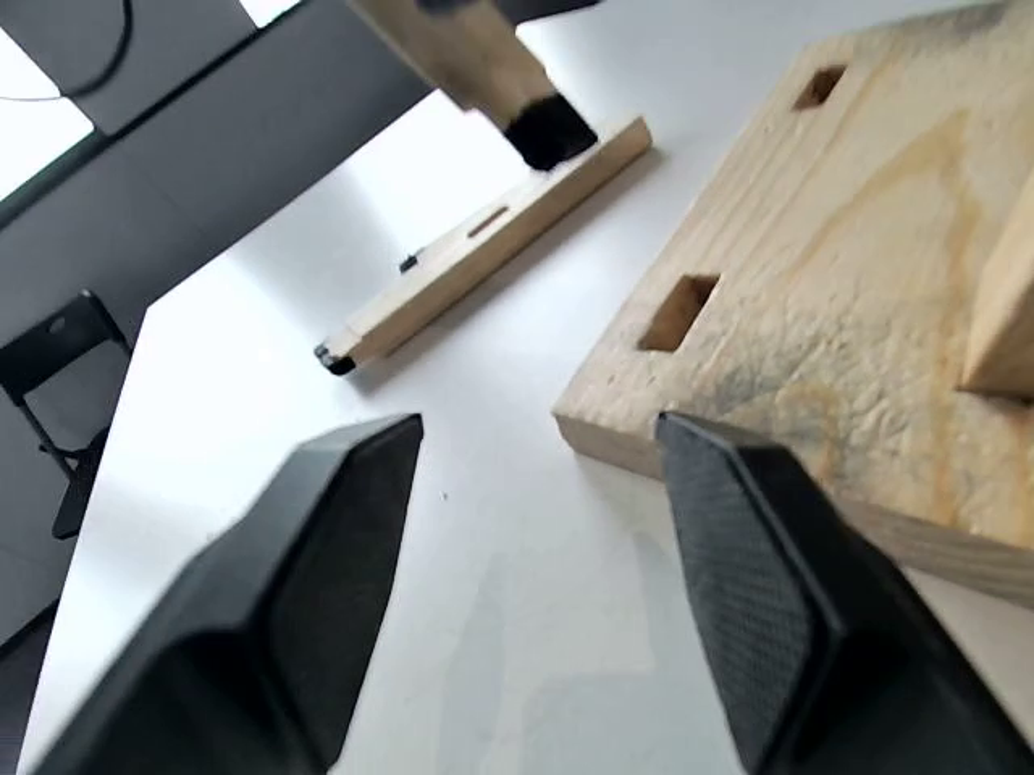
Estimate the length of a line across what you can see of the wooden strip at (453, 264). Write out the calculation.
Physical size ≈ 23.8 cm
Opposite edges: (327, 364), (640, 118)
Size in pixels = √((640 - 327)² + (364 - 118)²) = 398 px
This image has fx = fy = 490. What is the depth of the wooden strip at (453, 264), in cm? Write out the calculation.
Depth = focal length · physical size / size in pixels = 490 · 23.8 / 398 = 29.3 cm
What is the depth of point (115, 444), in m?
0.40
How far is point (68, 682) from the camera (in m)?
0.23
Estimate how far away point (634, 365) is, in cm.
16.1
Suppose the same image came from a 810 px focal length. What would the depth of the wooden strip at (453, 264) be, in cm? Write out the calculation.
Depth = focal length · physical size / size in pixels = 810 · 23.8 / 398 = 48.4 cm
